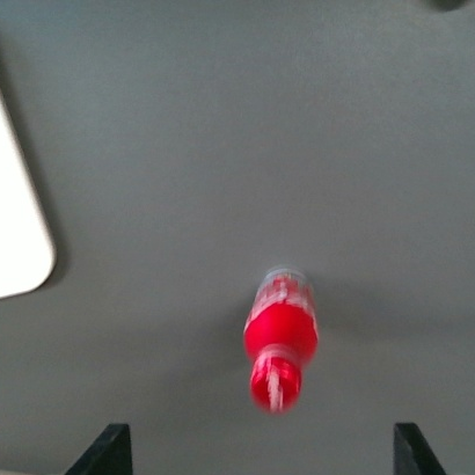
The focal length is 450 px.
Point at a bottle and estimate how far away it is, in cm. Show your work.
Pixel: (282, 336)
Edges: (245, 339), (316, 339)
Size in the image = 316 - 245 = 71 px
Real size ≈ 4.7 cm
Depth = focal length · real size / size in the image = 450 · 4.7 / 71 = 29.8 cm
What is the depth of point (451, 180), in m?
0.376
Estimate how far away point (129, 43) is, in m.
0.355
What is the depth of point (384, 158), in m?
0.373
